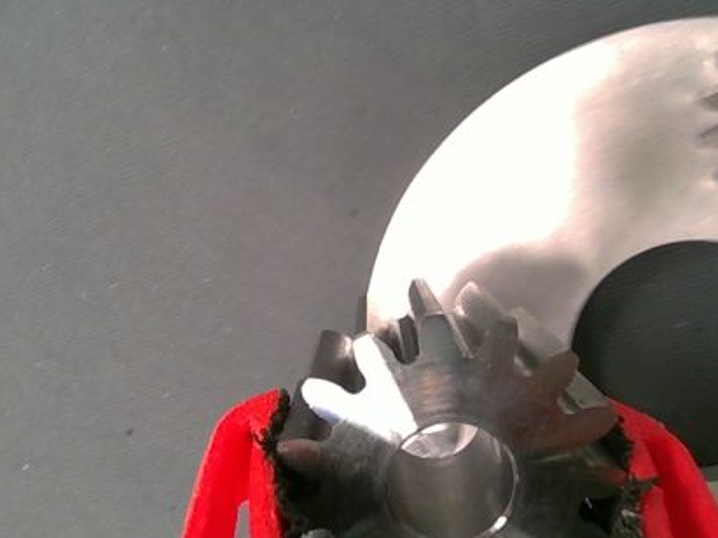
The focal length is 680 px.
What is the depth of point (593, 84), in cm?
13.0
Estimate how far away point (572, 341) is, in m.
0.144
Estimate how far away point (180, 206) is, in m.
0.157
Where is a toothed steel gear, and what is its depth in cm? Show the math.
Position in the image: (460, 469)
Edge pixels: (314, 415), (605, 521)
Span in pixels = √((605 − 314)² + (521 − 415)²) = 310 px
Real span ≈ 3.7 cm
Depth = focal length × real span ÷ span in pixels = 680 × 3.7 ÷ 310 = 8.1 cm
